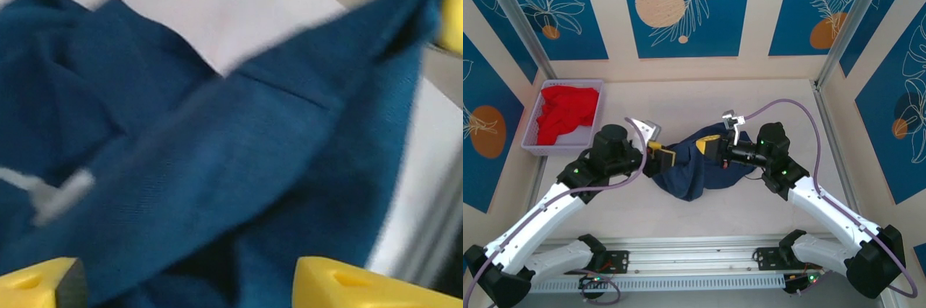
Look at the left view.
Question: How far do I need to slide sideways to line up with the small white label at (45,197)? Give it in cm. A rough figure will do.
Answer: Maybe 10 centimetres to the left.

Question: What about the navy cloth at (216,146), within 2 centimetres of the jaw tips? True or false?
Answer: False

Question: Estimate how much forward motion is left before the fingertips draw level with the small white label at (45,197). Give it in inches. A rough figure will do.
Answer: Around 8 inches to go.

